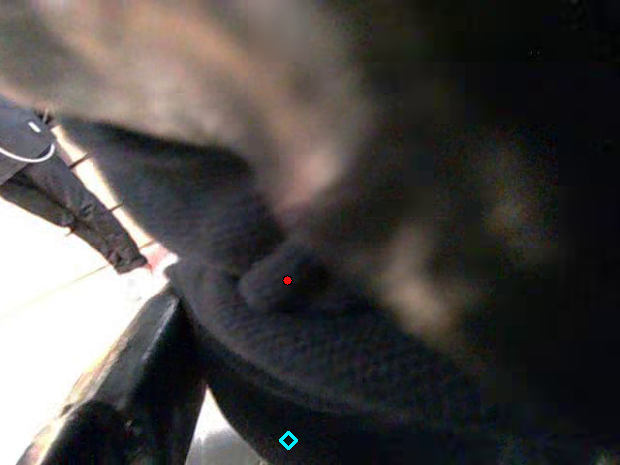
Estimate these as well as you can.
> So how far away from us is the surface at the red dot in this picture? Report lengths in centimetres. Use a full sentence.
Looking through the camera, the surface at the red dot is about 6.3 cm away.
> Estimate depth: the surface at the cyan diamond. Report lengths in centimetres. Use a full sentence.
In this image, the depth of the surface at the cyan diamond is roughly 6.9 cm.
